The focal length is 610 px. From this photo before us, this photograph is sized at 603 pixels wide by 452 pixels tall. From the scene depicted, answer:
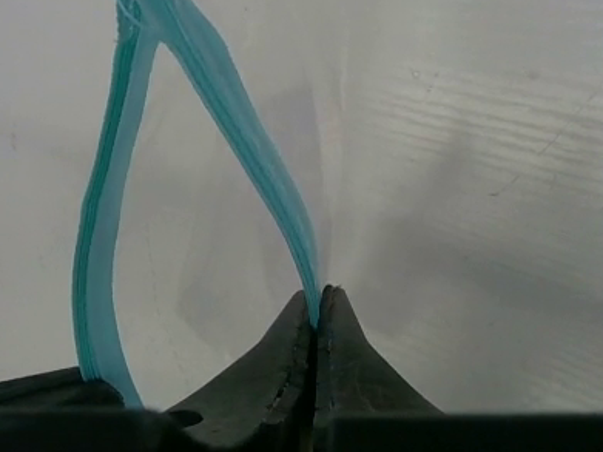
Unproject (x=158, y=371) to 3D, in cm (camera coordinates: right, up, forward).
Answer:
(-7.8, -7.9, 33.8)

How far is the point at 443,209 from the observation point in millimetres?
230

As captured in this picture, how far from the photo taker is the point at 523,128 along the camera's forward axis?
8.27 inches

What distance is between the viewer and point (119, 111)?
0.346 meters

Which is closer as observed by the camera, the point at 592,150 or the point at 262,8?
the point at 592,150

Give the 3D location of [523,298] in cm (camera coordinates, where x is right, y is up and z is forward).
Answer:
(7.9, -2.6, 21.3)

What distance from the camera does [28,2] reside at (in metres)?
0.402

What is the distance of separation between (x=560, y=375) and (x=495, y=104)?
99mm

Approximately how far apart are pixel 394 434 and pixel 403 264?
212mm

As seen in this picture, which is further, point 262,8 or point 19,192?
point 19,192

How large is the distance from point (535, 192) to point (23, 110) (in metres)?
0.340

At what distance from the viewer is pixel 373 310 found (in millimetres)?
251

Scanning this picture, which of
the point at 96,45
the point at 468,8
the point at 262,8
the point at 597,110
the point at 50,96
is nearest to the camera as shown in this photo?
the point at 597,110

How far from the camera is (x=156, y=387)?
13.35 inches

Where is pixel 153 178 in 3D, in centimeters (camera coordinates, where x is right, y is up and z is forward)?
(-7.9, 2.6, 33.2)

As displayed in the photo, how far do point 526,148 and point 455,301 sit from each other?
0.063 metres

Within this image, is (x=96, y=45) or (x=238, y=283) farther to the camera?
(x=96, y=45)

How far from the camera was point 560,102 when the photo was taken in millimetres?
202

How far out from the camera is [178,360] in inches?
12.88

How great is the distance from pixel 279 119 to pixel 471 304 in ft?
0.387

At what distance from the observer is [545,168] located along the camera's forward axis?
0.206 m

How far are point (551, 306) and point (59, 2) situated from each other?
336 mm

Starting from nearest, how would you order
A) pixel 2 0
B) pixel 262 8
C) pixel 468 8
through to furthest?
pixel 468 8 < pixel 262 8 < pixel 2 0
